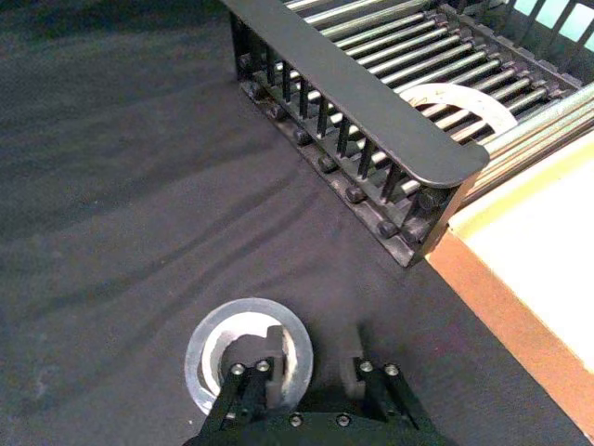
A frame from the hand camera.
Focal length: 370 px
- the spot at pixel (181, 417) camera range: 7.0 inches
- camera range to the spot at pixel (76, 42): 14.0 inches
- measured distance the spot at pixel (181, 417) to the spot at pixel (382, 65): 12.0 inches
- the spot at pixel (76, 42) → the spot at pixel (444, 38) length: 14.3 inches
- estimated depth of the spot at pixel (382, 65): 12.6 inches
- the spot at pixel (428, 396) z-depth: 7.2 inches
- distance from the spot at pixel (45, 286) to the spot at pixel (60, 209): 2.3 inches
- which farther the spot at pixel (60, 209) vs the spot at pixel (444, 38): The spot at pixel (444, 38)
